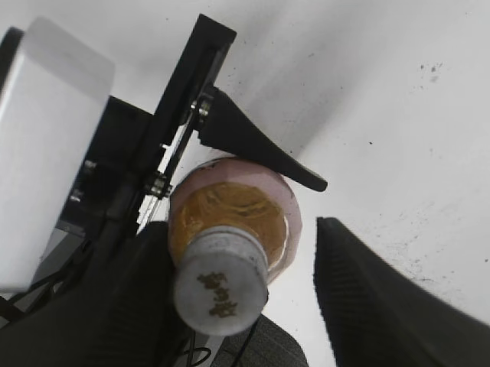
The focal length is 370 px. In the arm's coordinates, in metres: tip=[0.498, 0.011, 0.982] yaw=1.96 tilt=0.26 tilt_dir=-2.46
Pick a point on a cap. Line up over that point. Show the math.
Cap: pixel (220, 287)
Where the gripper would land: (243, 248)
Gap right in the image ≈ -0.007 m
Gap up in the image ≈ -0.008 m
Image right, in the arm's axes = (cos(yaw), sin(yaw)) = (cos(1.96), sin(1.96)) = (-0.379, 0.925)
Image up, in the arm's axes = (-sin(yaw), cos(yaw)) = (-0.925, -0.379)
Move = gap right · image right + gap up · image up = -0.007 · (-0.379, 0.925) + (-0.008) · (-0.925, -0.379) = (0.010, -0.003) m
New position = tip + move = (0.498, 0.011) + (0.010, -0.003) = (0.508, 0.008) m
Distance to move = √(0.010² + (-0.003)²) = 0.010 m
Lined up to begin with (within 0.02 m)? 0.010 < 0.02, so yes
